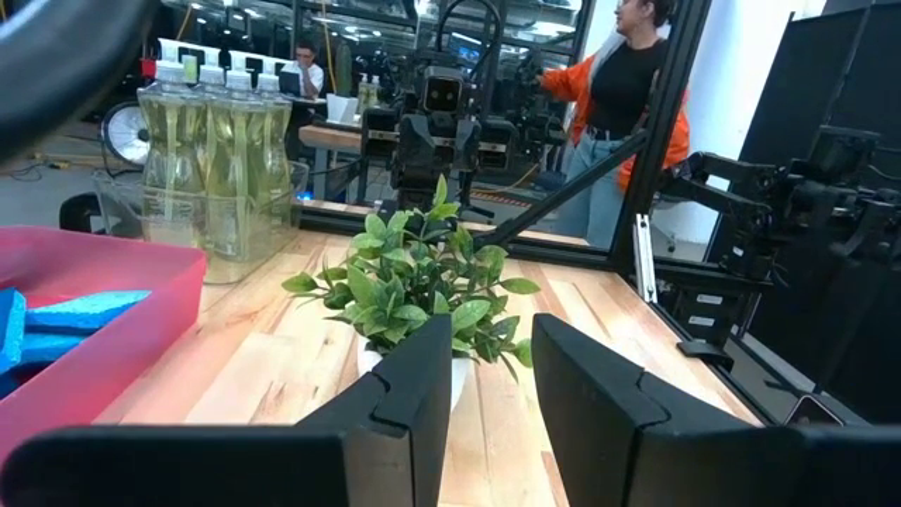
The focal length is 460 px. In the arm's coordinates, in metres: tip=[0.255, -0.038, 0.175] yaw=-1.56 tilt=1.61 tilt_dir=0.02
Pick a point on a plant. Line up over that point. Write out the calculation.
Plant: pixel (414, 275)
Where the gripper would land: below the picture
Gap right in the picture ≈ -0.031 m
Gap up in the picture ≈ 0.181 m
Picture right, in the arm's axes = (cos(yaw), sin(yaw)) = (cos(-1.56), sin(-1.56)) = (0.011, -1.000)
Picture up, in the arm's axes = (-sin(yaw), cos(yaw)) = (1.000, 0.011)
Move = gap right × picture right + gap up × picture up = -0.031 × (0.011, -1.000) + 0.181 × (1.000, 0.011) = (0.181, 0.033) m
New position = tip + move = (0.255, -0.038) + (0.181, 0.033) = (0.436, -0.005) m
Distance to move = √(0.181² + 0.033²) = 0.184 m
Lined up to begin with (within 0.02 m)? 0.184 ≥ 0.02, so no
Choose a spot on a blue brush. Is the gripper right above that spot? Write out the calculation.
Blue brush: pixel (79, 316)
Where the gripper would land: below the picture
Gap right in the picture ≈ -0.302 m
Gap up in the picture ≈ 0.235 m
Picture right, in the arm's axes = (cos(yaw), sin(yaw)) = (cos(-1.56), sin(-1.56)) = (0.011, -1.000)
Picture up, in the arm's axes = (-sin(yaw), cos(yaw)) = (1.000, 0.011)
Move = gap right × picture right + gap up × picture up = -0.302 × (0.011, -1.000) + 0.235 × (1.000, 0.011) = (0.232, 0.305) m
New position = tip + move = (0.255, -0.038) + (0.232, 0.305) = (0.487, 0.267) m
Distance to move = √(0.232² + 0.305²) = 0.383 m
Lined up (within 0.02 m)? 0.383 ≥ 0.02, so no
